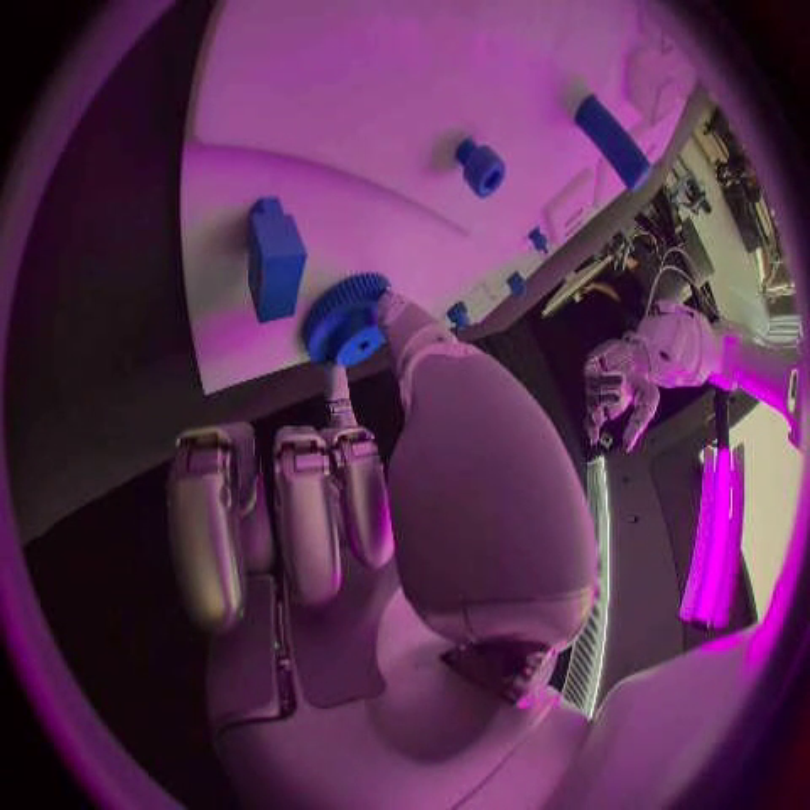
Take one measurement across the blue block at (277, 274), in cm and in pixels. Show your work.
Physical span ≈ 2.9 cm
Edges: (277, 199), (277, 318)
Span in pixels = 318 - 199 = 119 px
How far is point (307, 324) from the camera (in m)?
0.12
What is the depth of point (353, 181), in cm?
6.2
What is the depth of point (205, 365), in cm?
8.8
